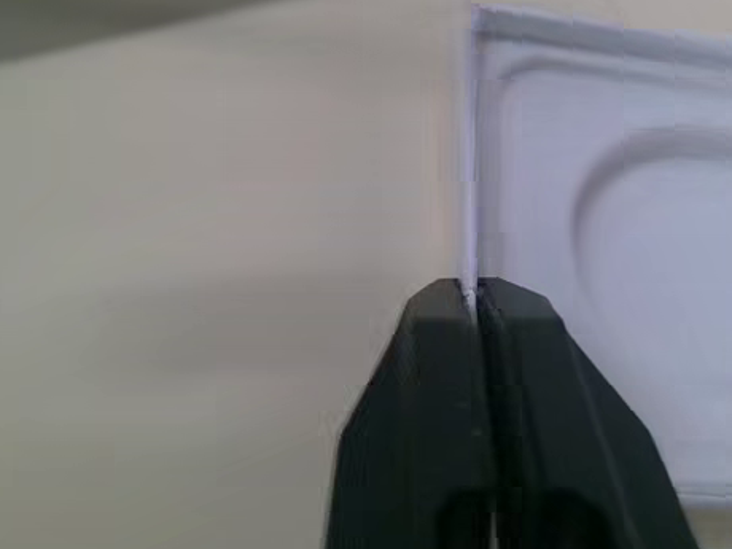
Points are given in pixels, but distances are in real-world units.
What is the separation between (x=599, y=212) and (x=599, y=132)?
0.053ft

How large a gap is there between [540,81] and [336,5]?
48mm

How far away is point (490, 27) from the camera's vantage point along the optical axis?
12.3cm

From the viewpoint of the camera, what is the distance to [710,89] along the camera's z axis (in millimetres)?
122

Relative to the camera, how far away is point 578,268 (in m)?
0.10

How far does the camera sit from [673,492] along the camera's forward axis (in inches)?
2.36

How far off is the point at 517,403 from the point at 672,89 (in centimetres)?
8.8

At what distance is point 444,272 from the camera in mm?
100

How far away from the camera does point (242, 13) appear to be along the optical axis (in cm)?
13.2

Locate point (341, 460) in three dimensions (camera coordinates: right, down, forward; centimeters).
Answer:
(-0.2, 1.9, 6.4)

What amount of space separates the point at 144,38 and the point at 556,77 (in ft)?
0.27

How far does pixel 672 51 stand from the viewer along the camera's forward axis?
0.408ft

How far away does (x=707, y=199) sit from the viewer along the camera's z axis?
0.11m

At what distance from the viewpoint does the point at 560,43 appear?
0.12 m

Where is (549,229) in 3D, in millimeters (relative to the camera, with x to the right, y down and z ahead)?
(31, -8, 104)

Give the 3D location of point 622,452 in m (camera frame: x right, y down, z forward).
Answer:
(0.026, 0.018, 0.061)

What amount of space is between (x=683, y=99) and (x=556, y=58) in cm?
2.8

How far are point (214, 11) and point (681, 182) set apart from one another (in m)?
0.10
